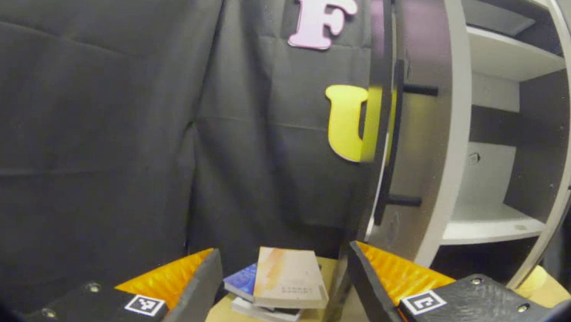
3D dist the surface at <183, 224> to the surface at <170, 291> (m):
0.92
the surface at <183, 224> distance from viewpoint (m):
0.90
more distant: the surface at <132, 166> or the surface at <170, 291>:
surface at <132, 166>
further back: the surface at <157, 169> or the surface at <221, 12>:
surface at <221, 12>
